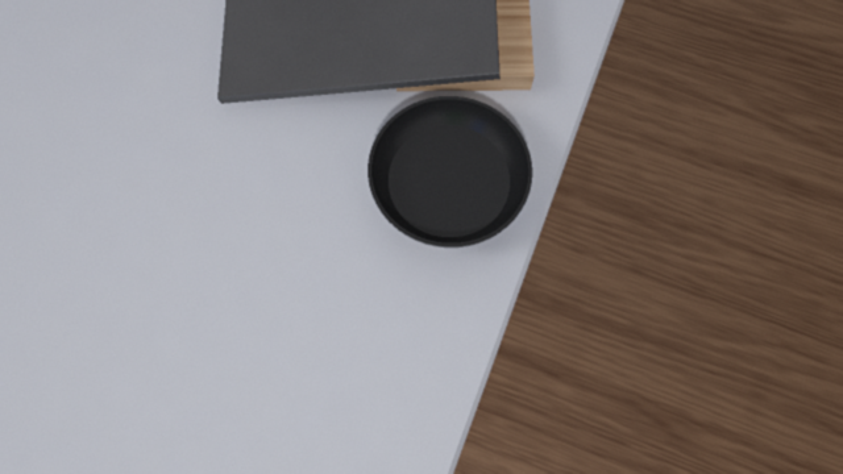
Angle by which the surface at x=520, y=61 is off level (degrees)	0
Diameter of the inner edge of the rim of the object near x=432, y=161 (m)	0.067
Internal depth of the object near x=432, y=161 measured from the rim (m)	0.012
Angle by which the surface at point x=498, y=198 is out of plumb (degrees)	89
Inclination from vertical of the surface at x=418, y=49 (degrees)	81
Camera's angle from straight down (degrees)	19
